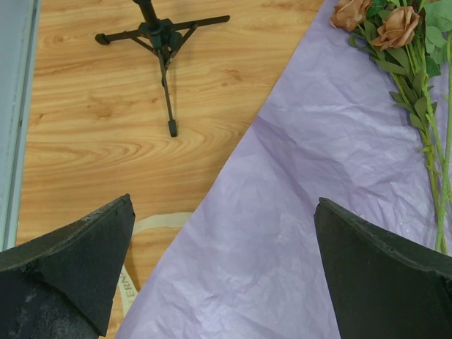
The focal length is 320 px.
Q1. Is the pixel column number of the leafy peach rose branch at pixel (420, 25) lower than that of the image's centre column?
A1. no

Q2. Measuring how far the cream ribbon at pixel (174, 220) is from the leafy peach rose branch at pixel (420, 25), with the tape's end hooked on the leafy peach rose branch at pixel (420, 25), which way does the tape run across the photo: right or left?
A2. left

